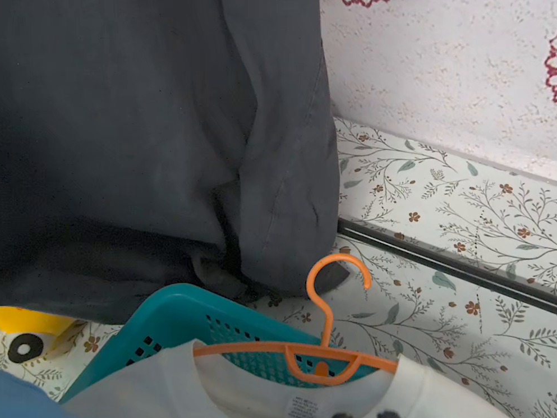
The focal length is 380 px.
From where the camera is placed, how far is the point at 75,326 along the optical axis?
507 millimetres

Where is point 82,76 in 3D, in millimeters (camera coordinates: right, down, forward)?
(-121, -80, 283)

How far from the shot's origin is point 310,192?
44.1cm

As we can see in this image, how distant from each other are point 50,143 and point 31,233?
0.072 m

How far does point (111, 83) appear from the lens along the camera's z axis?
0.947ft

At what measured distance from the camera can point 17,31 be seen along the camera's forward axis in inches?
10.25

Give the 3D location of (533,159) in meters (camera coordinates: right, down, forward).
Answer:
(0.391, -0.073, 0.509)

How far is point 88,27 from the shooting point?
0.870 ft

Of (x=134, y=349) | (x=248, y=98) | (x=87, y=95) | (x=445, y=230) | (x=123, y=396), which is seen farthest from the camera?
(x=445, y=230)

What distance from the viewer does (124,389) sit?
1.037 ft

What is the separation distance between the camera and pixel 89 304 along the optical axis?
36.2 centimetres

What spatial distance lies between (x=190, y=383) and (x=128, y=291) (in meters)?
0.110

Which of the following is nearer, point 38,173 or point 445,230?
point 38,173

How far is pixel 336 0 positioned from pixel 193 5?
30.3 cm

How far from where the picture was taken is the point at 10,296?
331 millimetres

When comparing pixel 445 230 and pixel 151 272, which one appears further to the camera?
pixel 445 230

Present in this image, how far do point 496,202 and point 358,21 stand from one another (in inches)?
12.56

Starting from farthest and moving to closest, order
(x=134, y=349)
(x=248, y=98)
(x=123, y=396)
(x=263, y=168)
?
(x=263, y=168) > (x=248, y=98) > (x=134, y=349) > (x=123, y=396)

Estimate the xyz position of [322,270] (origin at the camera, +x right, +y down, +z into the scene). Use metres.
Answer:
(0.056, 0.069, 0.448)

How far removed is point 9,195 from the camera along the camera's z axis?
31.8 centimetres

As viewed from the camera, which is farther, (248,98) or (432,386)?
(248,98)

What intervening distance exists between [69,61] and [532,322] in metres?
0.470

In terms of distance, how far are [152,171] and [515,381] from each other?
39.5 centimetres
